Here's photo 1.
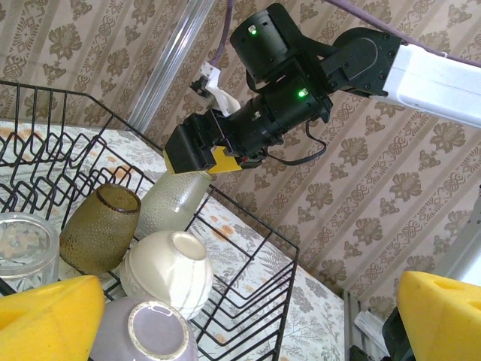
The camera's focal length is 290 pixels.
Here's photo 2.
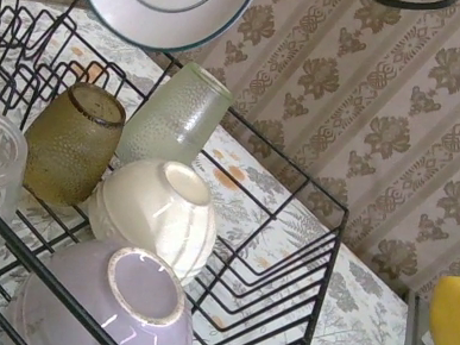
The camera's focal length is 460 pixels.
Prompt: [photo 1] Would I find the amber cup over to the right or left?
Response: left

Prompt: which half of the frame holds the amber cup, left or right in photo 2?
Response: left

